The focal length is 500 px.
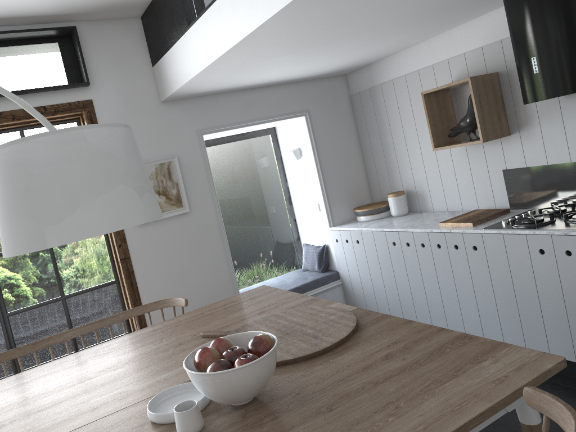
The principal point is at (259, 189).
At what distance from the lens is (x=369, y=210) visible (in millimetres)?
4516

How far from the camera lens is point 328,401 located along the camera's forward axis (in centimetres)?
148

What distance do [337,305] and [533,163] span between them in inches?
77.4

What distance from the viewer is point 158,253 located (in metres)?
3.94

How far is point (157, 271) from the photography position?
3926mm

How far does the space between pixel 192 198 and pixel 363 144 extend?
1832mm

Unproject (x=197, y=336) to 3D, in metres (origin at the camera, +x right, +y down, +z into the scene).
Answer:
(-0.29, 0.70, 2.37)

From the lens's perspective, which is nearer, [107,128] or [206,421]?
[107,128]

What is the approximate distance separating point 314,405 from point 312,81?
3646 millimetres

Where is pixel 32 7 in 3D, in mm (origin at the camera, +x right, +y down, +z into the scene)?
(-1514, -1216, 3315)

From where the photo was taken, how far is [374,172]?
4.83 m

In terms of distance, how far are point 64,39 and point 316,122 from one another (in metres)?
2.28

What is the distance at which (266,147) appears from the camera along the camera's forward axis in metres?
5.12

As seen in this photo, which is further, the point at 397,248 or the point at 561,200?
the point at 397,248

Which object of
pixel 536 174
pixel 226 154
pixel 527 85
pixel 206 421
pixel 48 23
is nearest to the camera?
pixel 206 421

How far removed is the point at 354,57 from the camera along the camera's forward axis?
13.1 ft

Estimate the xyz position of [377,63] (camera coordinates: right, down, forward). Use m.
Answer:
(1.06, -1.13, 4.49)

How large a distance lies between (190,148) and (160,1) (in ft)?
3.79

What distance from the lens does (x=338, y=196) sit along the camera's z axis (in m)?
4.77

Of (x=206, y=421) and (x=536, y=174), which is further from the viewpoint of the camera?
(x=536, y=174)

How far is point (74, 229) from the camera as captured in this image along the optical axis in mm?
1242

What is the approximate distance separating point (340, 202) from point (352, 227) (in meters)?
0.41

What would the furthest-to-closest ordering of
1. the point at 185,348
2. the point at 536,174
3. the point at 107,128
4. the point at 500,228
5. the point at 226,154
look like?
the point at 226,154, the point at 536,174, the point at 500,228, the point at 185,348, the point at 107,128
